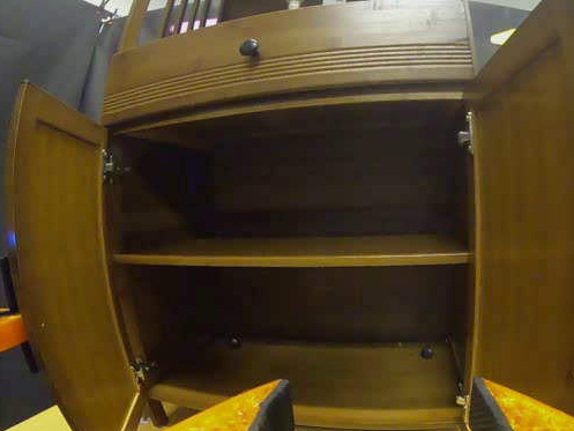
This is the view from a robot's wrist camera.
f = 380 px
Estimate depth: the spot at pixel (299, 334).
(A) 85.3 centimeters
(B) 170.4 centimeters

A

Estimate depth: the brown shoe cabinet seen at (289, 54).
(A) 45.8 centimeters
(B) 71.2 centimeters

A

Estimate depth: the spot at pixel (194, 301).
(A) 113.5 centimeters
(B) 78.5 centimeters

B

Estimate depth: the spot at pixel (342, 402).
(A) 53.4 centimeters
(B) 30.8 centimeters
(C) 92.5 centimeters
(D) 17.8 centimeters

A

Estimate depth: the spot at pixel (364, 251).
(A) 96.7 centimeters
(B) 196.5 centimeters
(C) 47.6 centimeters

C

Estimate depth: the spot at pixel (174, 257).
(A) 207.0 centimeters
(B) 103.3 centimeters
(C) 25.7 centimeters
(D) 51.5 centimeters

D

